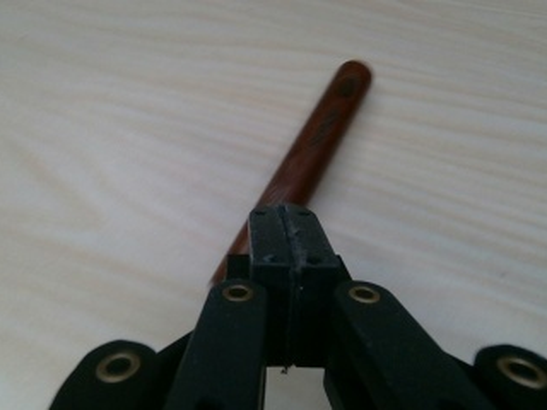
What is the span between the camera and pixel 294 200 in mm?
148

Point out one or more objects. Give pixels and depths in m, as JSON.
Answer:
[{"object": "handle", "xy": [320, 135], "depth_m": 0.163}]

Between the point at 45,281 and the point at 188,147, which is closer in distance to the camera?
the point at 45,281

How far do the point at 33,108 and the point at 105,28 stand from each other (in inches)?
2.57

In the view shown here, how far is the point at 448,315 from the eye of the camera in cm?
14.0

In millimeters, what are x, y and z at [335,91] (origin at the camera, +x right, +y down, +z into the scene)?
(28, -52, 174)

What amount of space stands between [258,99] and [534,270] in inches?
5.38

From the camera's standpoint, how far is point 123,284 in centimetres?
14.1

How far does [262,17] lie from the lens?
214mm

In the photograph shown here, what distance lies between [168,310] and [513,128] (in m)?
0.174

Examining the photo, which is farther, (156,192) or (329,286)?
(156,192)

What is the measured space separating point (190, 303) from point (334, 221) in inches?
2.62

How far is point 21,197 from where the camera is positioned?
0.512ft

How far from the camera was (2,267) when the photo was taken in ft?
0.463

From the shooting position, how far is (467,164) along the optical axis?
172mm

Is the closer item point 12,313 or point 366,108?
point 12,313

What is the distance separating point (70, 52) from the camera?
0.650 ft

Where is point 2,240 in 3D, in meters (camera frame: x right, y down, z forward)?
(-0.114, 0.015, 0.146)
